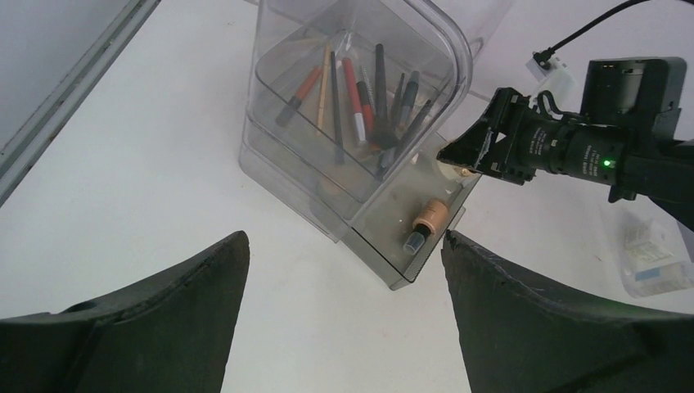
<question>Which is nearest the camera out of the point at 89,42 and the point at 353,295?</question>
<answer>The point at 353,295 is closest.</answer>
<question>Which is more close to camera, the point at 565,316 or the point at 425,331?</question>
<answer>The closer one is the point at 565,316.</answer>
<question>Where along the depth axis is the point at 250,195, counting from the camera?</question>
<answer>Looks like 45.9 cm.</answer>
